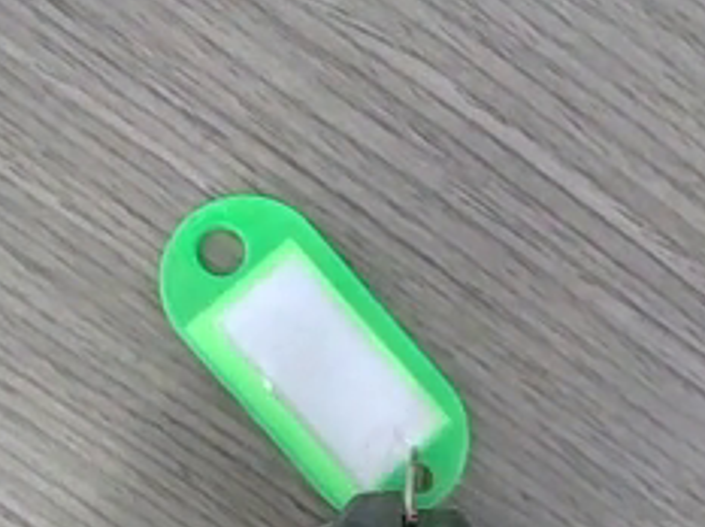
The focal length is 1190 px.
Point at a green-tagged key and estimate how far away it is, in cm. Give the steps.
Pixel: (273, 310)
Edges: (252, 413), (377, 303)
Size in the image = sqrt((377 - 252)^2 + (413 - 303)^2) = 167 px
Physical size ≈ 2.1 cm
Depth = focal length * physical size / size in the image = 1190 * 2.1 / 167 = 15.0 cm
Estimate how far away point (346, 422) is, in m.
0.15
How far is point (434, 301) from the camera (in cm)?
15.7
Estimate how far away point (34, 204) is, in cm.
15.0
